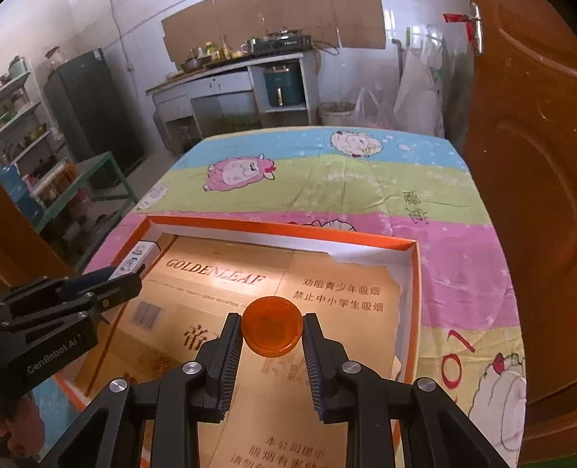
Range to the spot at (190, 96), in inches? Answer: 58.1 in
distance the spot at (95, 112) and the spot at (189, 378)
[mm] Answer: 2709 mm
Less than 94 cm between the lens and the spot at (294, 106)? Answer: Nope
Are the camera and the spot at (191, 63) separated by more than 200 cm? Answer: Nope
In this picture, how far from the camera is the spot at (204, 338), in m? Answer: 0.182 m
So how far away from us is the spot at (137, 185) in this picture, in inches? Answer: 76.4 in
